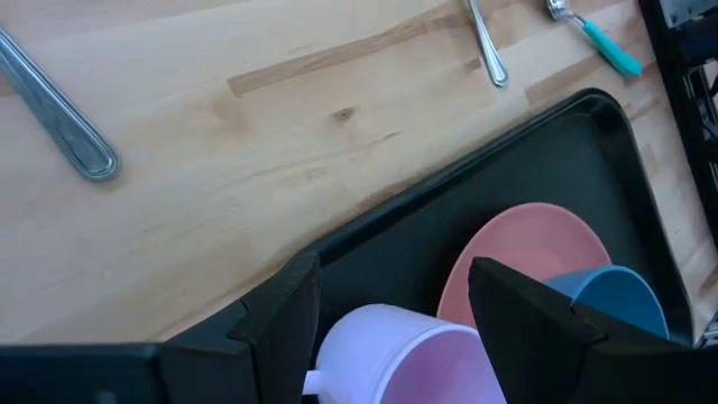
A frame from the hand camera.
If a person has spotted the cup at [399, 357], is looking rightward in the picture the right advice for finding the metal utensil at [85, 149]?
no
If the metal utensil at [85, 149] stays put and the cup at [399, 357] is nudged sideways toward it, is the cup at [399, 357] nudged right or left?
left
